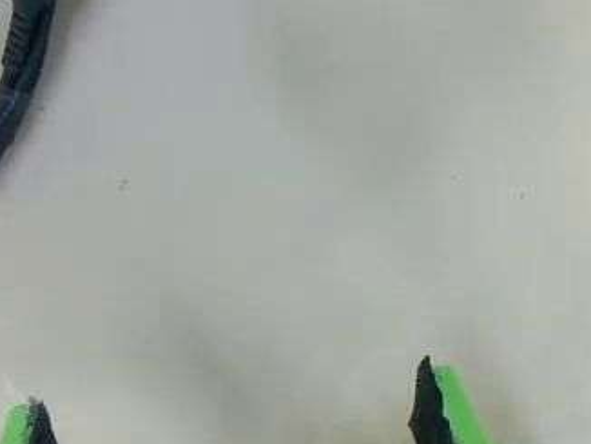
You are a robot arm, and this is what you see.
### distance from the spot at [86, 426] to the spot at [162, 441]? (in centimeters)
About 3.3 centimeters, straight-line.

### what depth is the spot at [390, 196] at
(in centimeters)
Roughly 22.0 centimeters from the viewpoint.

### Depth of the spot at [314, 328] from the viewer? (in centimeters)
It's roughly 24.0 centimeters from the lens.

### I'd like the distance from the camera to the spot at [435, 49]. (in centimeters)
Roughly 20.0 centimeters from the viewpoint.

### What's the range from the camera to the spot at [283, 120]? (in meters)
That's 0.209 meters.

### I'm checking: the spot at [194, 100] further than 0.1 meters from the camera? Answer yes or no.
yes

